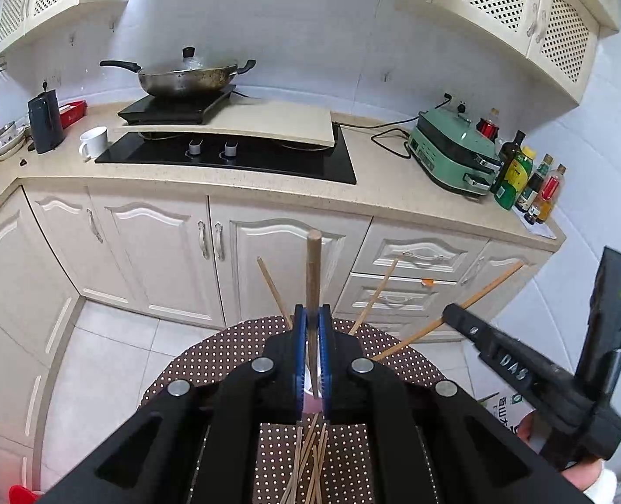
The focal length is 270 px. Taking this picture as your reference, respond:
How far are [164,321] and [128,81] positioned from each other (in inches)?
44.64

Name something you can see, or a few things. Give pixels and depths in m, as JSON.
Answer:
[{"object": "dotted brown table", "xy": [206, 360], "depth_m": 0.385}]

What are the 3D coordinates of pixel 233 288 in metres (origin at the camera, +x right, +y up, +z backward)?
(-0.255, -0.120, -0.867)

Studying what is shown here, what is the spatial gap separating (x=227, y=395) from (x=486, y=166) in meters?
0.822

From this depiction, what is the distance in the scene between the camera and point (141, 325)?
1.058m

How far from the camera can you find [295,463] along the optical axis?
288mm

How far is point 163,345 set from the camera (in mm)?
1028

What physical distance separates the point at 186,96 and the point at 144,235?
42.7 cm

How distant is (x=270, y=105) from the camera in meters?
0.792

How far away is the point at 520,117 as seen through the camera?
2.875ft

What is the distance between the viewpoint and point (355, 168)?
28.52 inches

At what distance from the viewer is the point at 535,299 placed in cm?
82.1

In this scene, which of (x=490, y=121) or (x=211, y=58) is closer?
(x=211, y=58)

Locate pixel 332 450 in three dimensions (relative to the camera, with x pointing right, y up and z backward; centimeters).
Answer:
(3.1, -29.2, -31.7)

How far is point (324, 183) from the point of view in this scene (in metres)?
0.641

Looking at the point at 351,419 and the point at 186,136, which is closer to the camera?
the point at 351,419

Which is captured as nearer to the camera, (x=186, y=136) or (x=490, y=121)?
(x=186, y=136)

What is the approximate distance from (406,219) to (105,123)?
115.5 cm
